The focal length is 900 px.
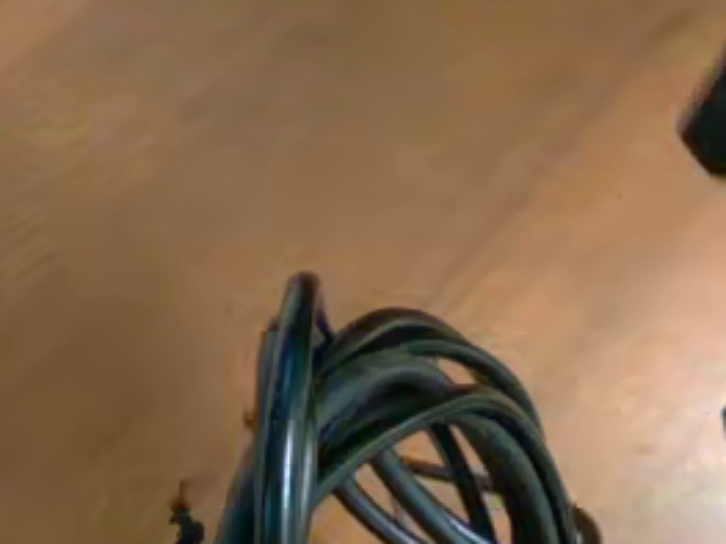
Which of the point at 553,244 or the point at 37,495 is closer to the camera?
the point at 37,495

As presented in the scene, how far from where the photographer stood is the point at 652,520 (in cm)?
38.8

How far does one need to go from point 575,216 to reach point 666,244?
0.045 meters

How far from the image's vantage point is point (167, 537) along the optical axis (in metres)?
0.361

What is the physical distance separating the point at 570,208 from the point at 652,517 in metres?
0.152

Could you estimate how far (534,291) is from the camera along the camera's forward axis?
433 mm

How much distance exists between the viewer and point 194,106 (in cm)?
46.4

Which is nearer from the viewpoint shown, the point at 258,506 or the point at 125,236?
the point at 258,506

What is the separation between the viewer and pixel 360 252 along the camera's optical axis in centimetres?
43.3

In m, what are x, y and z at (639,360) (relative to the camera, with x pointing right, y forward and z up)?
(0.124, 0.422, -0.041)

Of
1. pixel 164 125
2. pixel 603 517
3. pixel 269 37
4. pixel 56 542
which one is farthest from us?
pixel 269 37

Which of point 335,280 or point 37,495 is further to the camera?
point 335,280

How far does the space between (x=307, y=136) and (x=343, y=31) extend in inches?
2.89

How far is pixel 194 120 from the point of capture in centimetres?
46.0

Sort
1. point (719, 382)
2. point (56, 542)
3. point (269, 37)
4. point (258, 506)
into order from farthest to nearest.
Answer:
1. point (269, 37)
2. point (719, 382)
3. point (56, 542)
4. point (258, 506)

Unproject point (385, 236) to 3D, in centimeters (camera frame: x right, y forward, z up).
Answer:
(0.9, 43.8, 1.7)

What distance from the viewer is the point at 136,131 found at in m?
0.453

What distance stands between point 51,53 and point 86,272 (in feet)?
0.446

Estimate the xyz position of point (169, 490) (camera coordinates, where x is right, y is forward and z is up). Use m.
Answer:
(-0.082, 0.370, -0.092)

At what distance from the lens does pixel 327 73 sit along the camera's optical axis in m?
0.481

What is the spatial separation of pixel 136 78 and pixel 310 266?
144mm

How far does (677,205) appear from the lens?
464 millimetres

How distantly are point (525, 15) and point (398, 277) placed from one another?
184mm
